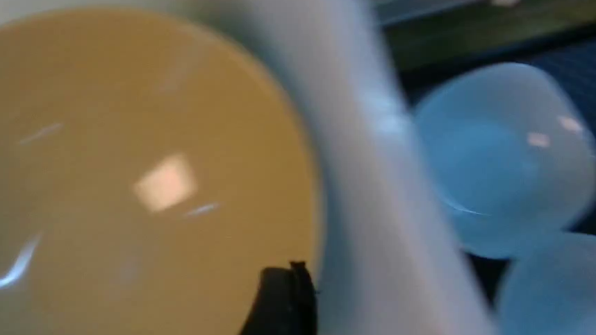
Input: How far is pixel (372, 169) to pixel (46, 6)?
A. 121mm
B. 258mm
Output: B. 258mm
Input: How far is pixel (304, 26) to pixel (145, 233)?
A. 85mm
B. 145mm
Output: B. 145mm
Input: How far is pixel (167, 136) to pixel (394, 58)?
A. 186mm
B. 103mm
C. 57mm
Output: A. 186mm
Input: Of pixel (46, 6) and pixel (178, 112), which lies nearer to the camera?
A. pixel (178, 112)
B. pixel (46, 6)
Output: A. pixel (178, 112)
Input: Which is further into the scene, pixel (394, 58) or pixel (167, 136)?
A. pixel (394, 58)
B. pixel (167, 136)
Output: A. pixel (394, 58)
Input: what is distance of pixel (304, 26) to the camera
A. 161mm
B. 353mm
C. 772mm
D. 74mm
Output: B. 353mm
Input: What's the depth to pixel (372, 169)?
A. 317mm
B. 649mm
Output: A. 317mm
